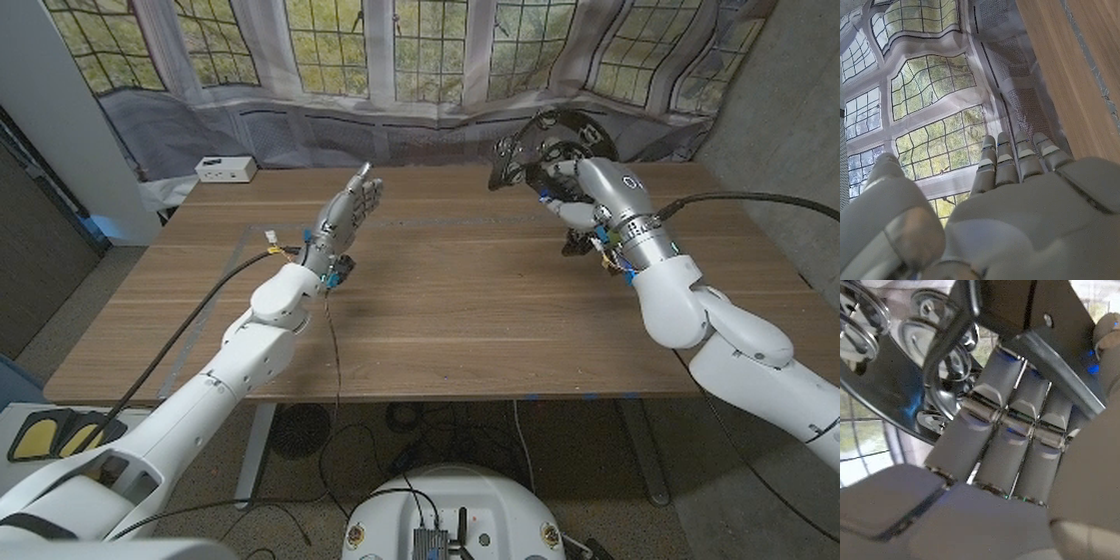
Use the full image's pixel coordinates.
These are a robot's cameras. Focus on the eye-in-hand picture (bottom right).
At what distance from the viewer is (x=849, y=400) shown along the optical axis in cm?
56.5

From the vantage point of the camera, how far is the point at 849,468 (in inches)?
23.69

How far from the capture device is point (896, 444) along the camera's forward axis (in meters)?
0.592

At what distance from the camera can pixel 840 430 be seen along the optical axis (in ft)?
1.860

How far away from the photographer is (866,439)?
0.573m

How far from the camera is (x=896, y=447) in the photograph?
59.8 cm
